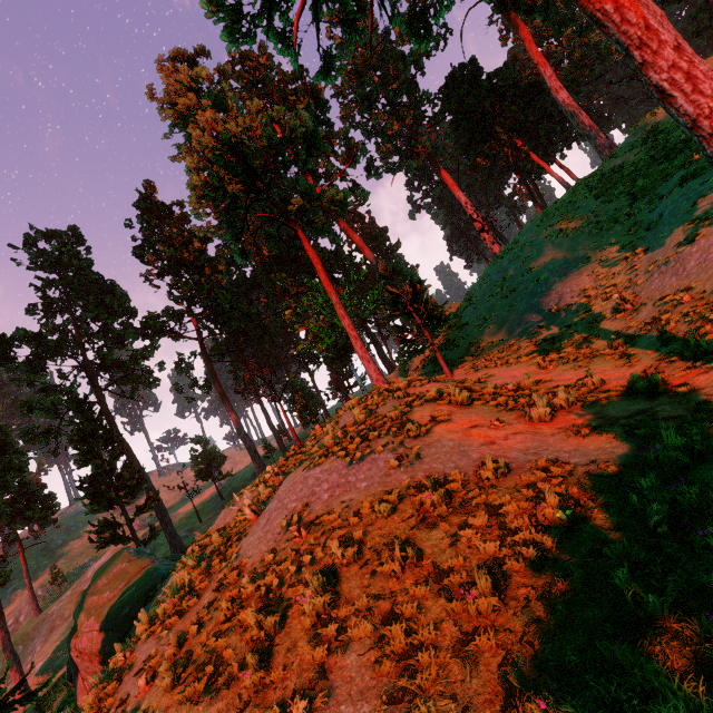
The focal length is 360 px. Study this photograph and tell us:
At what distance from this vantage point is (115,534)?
93.5ft

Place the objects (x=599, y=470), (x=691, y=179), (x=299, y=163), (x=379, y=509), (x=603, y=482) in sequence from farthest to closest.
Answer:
(x=299, y=163)
(x=691, y=179)
(x=379, y=509)
(x=599, y=470)
(x=603, y=482)

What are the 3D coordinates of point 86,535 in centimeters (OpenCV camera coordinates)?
(-4672, 3092, 6166)

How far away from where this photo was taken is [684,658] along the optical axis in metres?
2.53

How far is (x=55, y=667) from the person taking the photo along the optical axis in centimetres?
2888

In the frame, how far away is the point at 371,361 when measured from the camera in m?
18.9

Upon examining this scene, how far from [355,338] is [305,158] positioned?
11.7m

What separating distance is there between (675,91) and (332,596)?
8.36 m

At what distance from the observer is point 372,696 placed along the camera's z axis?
3564 mm

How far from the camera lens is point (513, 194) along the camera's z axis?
67000 mm

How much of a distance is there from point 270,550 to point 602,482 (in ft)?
19.4

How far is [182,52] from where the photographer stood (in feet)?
68.6

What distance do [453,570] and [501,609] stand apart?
2.89ft

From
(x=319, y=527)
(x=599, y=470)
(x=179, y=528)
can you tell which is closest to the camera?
(x=599, y=470)

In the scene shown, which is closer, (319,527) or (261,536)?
(319,527)

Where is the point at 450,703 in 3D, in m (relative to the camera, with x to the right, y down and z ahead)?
(0.82, 3.01, 3.09)

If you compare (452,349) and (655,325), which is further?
(452,349)

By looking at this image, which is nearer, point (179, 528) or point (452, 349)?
point (452, 349)

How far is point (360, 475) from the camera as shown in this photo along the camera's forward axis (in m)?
7.51

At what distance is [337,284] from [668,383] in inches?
1302

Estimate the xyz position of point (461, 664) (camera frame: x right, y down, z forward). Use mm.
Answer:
(1002, 2933, 3395)

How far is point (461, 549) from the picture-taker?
4.74m

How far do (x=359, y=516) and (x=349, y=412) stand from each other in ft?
24.8
